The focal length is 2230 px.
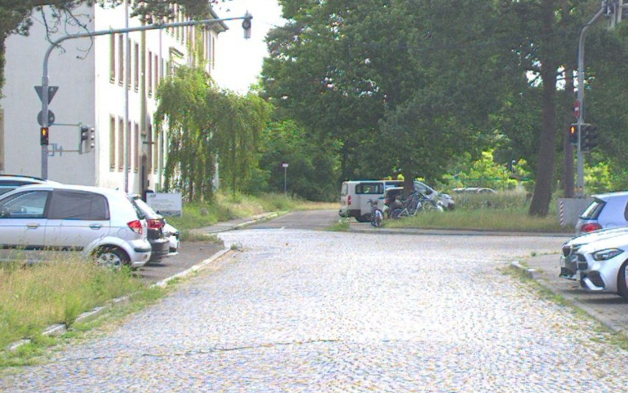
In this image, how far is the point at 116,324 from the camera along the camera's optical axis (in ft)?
81.2

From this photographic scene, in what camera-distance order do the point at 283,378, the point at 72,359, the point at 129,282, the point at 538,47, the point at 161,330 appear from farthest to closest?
the point at 538,47 > the point at 129,282 > the point at 161,330 > the point at 72,359 > the point at 283,378

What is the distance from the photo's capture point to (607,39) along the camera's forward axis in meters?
74.8

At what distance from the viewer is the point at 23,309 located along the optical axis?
22.1 meters

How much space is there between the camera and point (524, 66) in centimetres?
7506

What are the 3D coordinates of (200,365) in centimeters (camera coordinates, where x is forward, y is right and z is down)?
(1868, -95, 141)

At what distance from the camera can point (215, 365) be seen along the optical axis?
735 inches

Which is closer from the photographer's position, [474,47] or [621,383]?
[621,383]

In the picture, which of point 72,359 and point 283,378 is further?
point 72,359

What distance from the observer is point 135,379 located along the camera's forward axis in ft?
57.6

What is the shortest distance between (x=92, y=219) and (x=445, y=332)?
1274 cm

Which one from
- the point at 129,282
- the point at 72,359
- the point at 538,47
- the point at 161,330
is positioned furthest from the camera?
the point at 538,47

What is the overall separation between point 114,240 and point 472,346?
1442 centimetres

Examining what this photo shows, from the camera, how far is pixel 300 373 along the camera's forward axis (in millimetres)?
17741

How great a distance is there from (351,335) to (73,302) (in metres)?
4.11

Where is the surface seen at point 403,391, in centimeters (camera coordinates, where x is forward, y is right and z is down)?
(1633, 65, 142)

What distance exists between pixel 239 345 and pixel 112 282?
24.8 ft

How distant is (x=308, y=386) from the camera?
54.6ft

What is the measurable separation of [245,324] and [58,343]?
3149 millimetres

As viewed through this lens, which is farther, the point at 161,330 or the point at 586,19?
the point at 586,19

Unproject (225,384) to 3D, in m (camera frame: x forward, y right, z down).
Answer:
(16.80, -0.66, 1.41)

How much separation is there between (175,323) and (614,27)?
2060 inches

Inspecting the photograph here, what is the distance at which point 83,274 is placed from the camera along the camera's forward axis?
29081 mm
